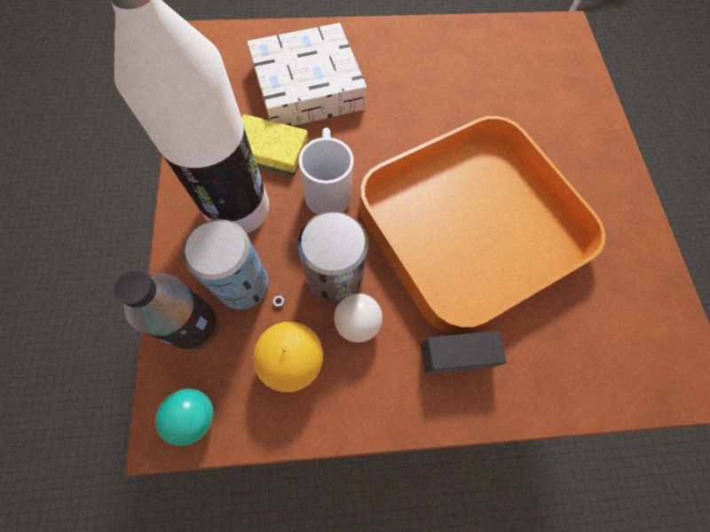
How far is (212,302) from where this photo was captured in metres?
0.50

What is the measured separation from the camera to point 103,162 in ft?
4.66

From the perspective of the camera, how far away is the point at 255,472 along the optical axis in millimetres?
1083

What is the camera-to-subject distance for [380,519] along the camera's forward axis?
1053 millimetres

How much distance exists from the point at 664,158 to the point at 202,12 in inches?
77.28

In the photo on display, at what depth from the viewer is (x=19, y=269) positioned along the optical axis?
126.9cm

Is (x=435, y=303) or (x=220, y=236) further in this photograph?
(x=435, y=303)

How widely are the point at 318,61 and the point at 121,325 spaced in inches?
40.67

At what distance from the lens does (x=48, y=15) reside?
167.2 cm

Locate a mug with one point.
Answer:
(327, 167)

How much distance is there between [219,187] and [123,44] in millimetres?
159

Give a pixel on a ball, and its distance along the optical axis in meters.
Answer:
(184,417), 0.399 meters

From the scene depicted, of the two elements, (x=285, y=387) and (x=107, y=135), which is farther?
(x=107, y=135)

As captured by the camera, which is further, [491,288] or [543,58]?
[543,58]

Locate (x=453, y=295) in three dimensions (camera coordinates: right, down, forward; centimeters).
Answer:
(12.6, 3.8, 50.9)

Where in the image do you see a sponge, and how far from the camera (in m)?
(275, 144), 0.557 m

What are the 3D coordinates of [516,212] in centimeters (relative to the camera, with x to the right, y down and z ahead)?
(22.6, -7.5, 55.6)

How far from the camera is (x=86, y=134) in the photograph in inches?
57.60

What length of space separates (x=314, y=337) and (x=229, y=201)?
183 mm

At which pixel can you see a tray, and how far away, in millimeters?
(477, 222), 548 millimeters

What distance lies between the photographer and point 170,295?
0.37m
